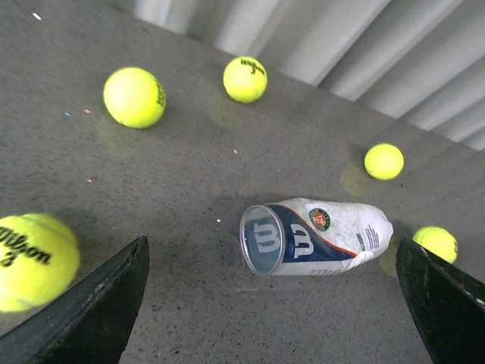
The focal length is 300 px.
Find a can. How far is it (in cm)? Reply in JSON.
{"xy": [297, 236], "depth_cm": 31.2}
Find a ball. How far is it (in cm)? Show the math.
Location: (39, 253)
Edge pixels: (39, 214), (39, 305)
Size in the image = 305 - 214 = 91 px
Real size ~ 6.4 cm
Depth = focal length * real size / size in the image = 300 * 6.4 / 91 = 21.1 cm
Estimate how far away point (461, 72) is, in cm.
67.4
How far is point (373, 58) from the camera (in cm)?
61.1
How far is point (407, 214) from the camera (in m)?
0.575
